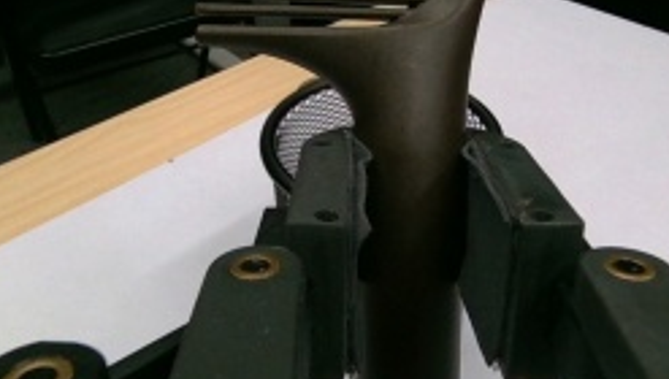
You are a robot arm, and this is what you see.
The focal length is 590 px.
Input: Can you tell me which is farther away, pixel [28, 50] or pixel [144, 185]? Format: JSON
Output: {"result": "pixel [28, 50]"}
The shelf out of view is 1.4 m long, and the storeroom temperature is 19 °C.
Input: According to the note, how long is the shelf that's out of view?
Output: 1.4 m
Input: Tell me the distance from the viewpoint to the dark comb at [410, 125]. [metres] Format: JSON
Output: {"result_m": 0.096}
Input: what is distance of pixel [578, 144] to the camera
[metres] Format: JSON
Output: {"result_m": 0.373}
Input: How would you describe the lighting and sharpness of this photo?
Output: Dim, slightly soft and grainy
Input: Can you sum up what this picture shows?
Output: A dark two-jawed gripper surrounds the handle of a dark brown, pronged object resembling a comb, with a black mesh container and a white surface behind it.
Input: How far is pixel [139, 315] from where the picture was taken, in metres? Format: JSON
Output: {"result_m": 0.277}
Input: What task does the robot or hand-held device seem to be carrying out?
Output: It seems to be grasping or handling an object positioned between its jaws.
